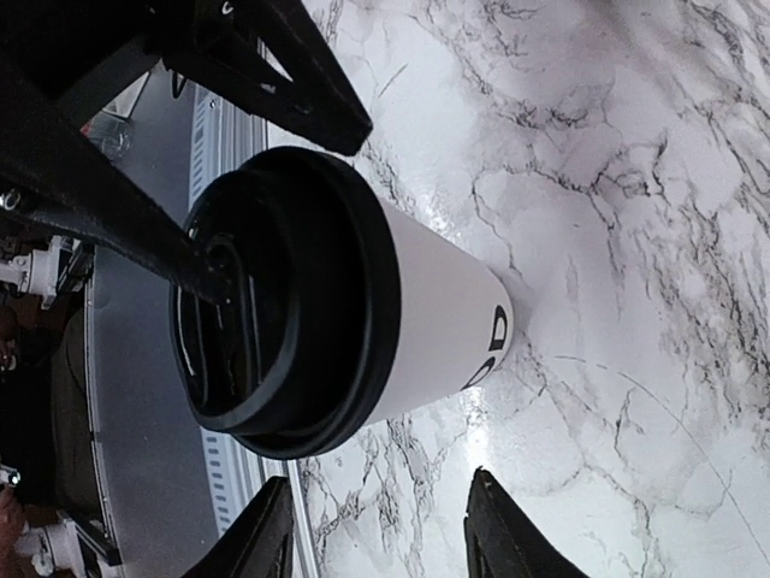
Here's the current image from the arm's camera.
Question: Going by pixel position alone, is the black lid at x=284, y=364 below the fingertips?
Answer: No.

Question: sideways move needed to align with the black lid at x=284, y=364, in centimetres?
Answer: Taken left-right from the claw, the black lid at x=284, y=364 is located 1.8 centimetres to the left.

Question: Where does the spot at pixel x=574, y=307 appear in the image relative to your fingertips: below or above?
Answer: The spot at pixel x=574, y=307 appears above the fingertips in the image.

